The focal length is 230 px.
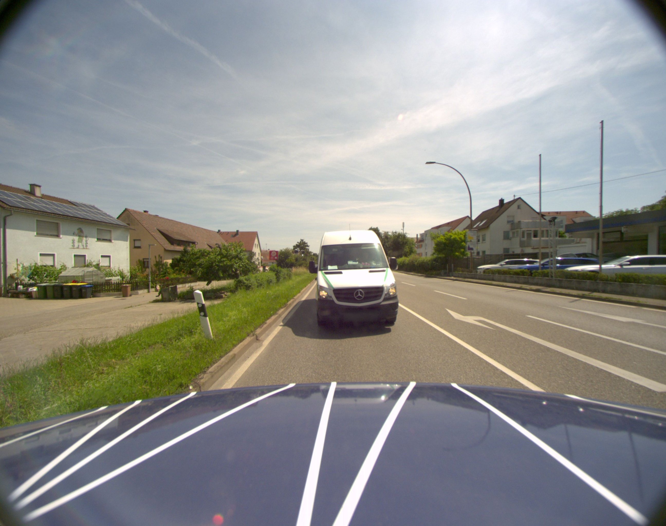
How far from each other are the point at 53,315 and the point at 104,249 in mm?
17145

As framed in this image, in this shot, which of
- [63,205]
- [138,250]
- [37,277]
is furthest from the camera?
[138,250]

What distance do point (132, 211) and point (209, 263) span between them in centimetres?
3008

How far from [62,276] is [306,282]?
65.5ft

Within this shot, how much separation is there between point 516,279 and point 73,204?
1610 inches

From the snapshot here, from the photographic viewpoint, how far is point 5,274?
57.0 ft

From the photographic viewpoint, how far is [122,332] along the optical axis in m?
7.87

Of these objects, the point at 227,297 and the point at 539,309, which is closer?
the point at 539,309

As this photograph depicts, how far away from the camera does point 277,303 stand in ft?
29.2

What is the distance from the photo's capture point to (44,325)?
9645 mm

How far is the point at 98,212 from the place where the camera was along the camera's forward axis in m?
26.6

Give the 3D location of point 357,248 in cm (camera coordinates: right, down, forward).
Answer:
(67, -50, 666)

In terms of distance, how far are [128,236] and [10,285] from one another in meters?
11.3

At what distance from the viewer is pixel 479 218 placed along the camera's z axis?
46.9 metres

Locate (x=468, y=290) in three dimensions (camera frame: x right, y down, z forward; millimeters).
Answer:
(7247, 1366, 12660)

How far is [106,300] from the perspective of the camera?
55.4 feet

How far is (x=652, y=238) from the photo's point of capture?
54.2 feet

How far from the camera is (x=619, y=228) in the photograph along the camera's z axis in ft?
54.9

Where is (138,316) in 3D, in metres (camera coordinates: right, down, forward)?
(-9.06, 2.33, 10.82)

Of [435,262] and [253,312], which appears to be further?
[435,262]

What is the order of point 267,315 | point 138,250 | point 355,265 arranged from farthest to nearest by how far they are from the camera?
1. point 138,250
2. point 355,265
3. point 267,315

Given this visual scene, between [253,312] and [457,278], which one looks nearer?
[253,312]

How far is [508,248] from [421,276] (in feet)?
80.5
